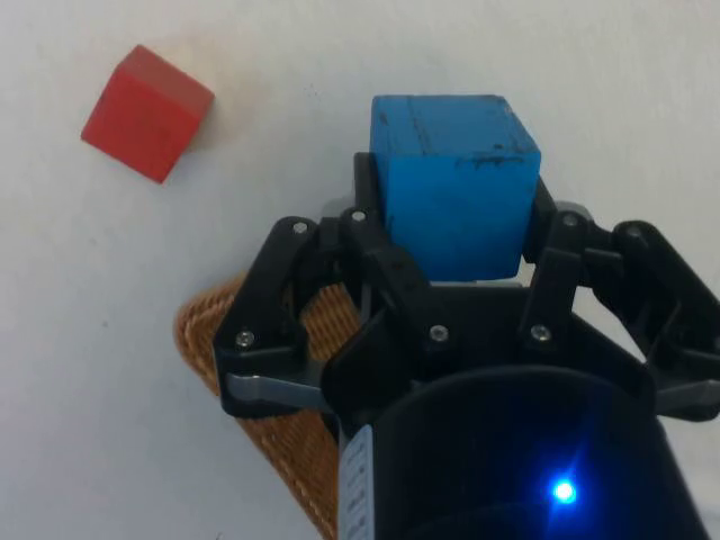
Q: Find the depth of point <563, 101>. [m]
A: 0.424 meters, roughly.
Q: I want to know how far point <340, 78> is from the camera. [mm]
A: Somewhere near 412 millimeters.
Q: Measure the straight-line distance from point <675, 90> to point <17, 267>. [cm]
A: They're about 44.3 centimeters apart.
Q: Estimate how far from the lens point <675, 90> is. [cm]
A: Around 42.3 centimeters.
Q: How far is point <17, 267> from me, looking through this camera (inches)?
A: Approximately 18.6 inches.
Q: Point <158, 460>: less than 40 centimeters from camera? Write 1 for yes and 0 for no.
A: 0
